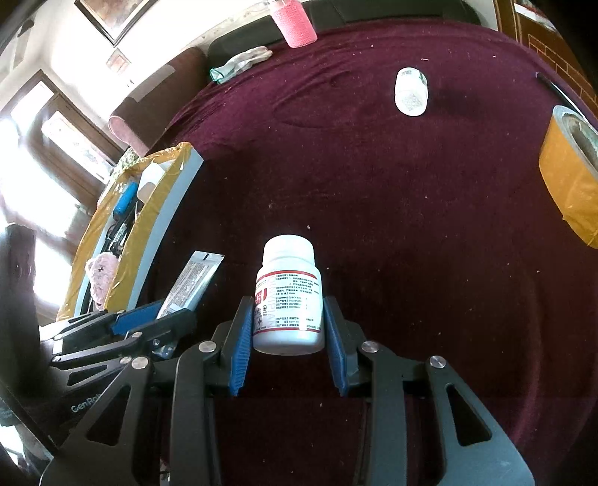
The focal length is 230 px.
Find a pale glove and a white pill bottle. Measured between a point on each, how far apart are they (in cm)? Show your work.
Pale glove: at (243, 62), depth ~ 44.6 cm
White pill bottle: at (287, 295), depth ~ 10.2 cm
Offset in the image plane ~ 50.6 cm
Depth offset = 44.6 - 10.2 = 34.4 cm
Total distance = sqrt(offset in the image plane**2 + depth offset**2) = sqrt(50.6**2 + 34.4**2) = 61.2 cm
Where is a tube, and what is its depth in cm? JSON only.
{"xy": [192, 280], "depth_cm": 16.9}
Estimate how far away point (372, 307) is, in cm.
11.6
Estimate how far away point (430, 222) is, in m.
0.122
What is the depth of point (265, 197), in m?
0.190
